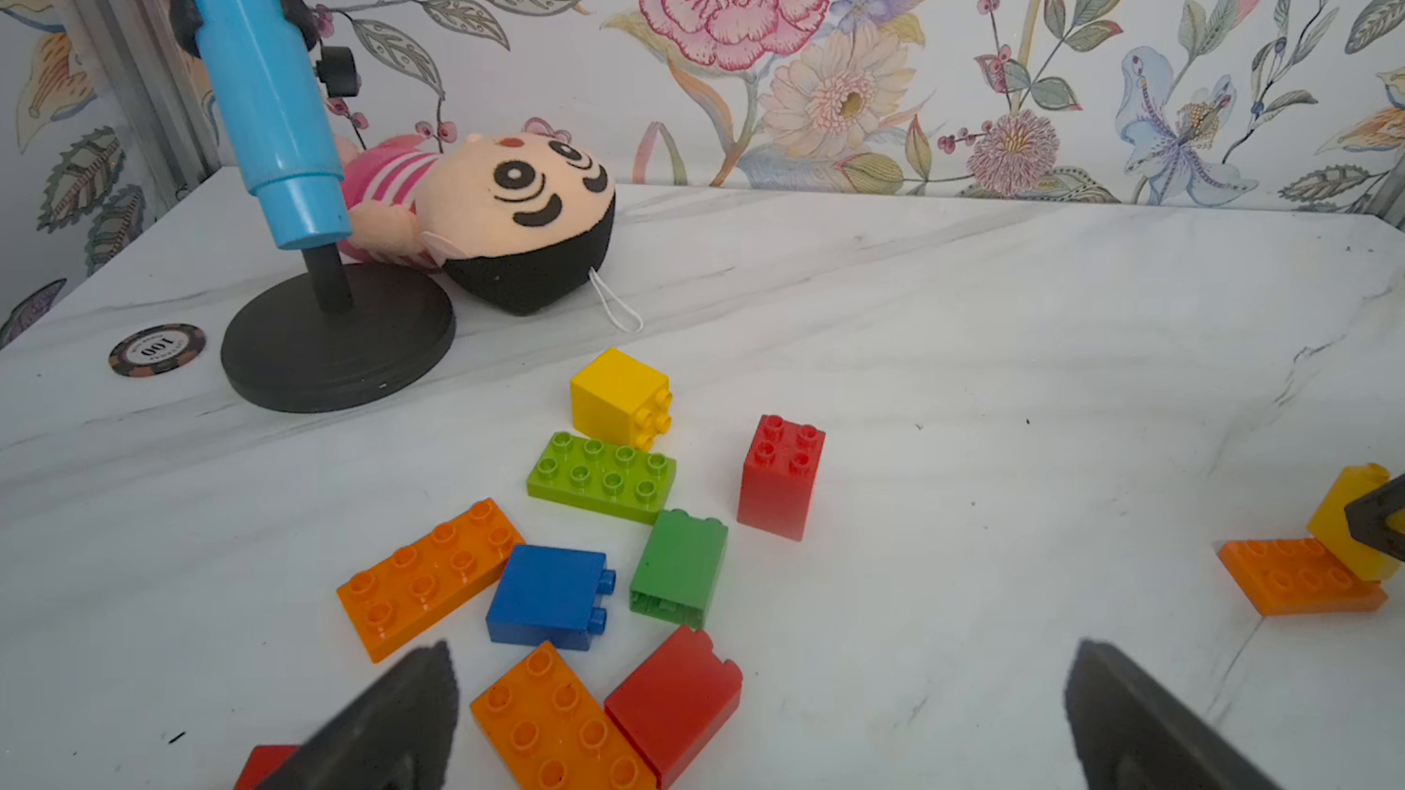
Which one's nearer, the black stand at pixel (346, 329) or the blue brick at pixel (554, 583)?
The blue brick
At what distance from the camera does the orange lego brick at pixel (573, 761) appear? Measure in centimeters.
21.0 centimeters
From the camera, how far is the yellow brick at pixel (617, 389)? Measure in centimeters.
31.3 centimeters
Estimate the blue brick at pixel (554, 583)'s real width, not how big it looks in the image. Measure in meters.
0.038 meters
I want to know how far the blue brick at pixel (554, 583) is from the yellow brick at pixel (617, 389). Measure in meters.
0.091 meters
